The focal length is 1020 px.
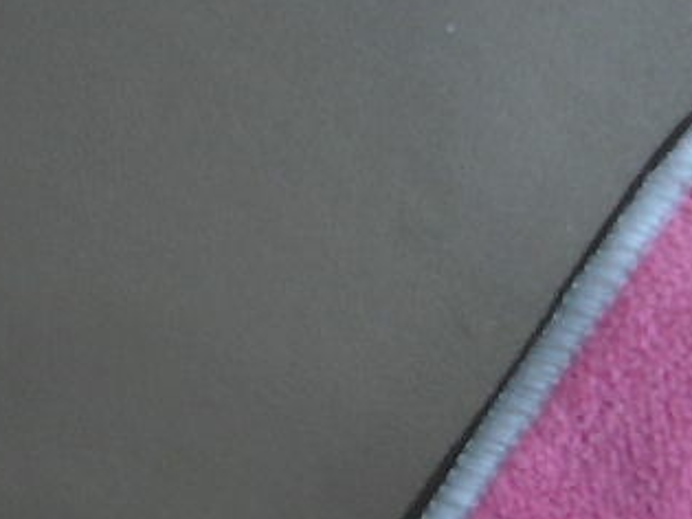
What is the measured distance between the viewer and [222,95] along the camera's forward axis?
0.528 ft

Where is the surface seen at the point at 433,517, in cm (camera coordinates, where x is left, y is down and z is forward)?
(-1.4, 4.1, 16.6)

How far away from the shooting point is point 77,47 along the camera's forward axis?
0.524 feet

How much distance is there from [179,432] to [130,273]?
2.7 centimetres

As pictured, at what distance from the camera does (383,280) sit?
16.4 cm

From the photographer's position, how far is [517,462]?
16.5 cm

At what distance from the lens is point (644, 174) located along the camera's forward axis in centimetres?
16.4

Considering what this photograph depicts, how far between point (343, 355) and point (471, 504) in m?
0.031

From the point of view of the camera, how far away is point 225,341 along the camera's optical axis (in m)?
0.164

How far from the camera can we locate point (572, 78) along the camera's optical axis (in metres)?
0.163

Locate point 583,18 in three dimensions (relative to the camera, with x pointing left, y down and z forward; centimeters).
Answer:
(-3.7, -3.8, 16.2)

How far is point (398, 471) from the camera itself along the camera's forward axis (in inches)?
6.55

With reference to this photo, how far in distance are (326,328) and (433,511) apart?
3.4 cm

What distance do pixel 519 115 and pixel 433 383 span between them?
45 millimetres

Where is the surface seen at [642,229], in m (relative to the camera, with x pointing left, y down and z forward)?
(-0.047, -0.005, 0.164)

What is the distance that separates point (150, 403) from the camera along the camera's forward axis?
0.164 meters

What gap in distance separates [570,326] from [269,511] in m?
0.057
